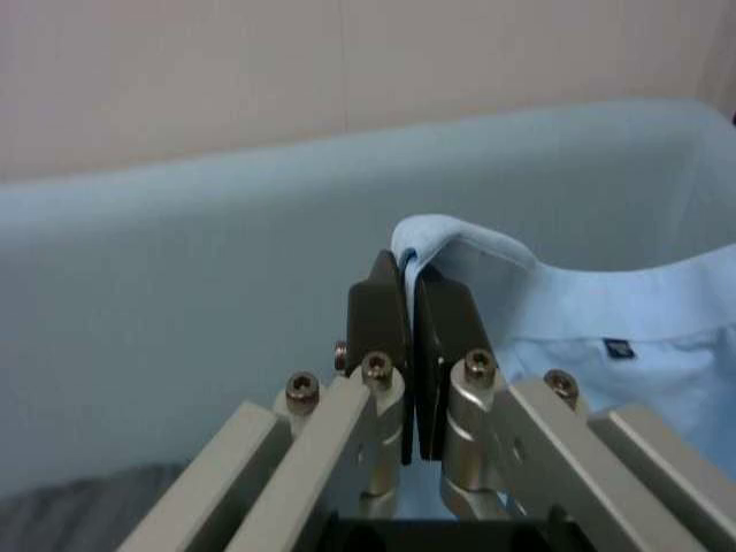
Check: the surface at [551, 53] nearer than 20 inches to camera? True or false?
false
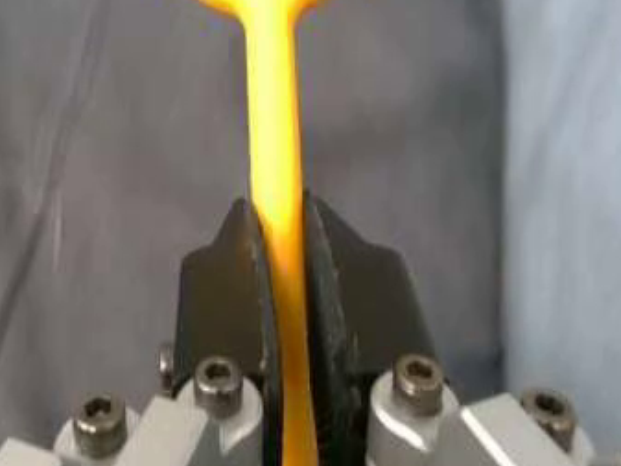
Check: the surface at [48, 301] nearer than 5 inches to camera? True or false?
false
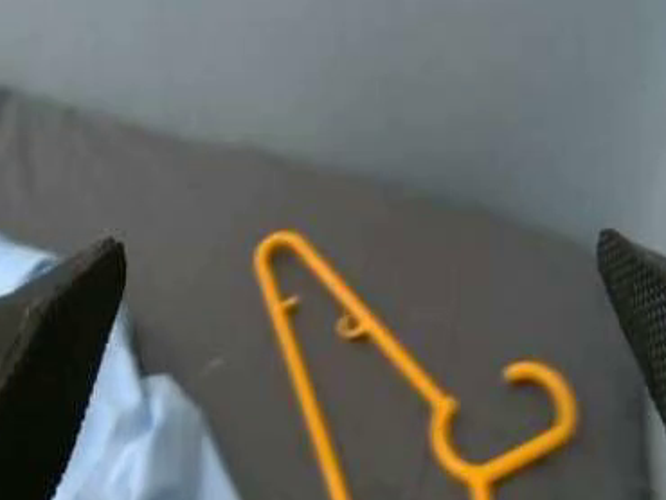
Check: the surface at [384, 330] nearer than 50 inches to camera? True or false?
true
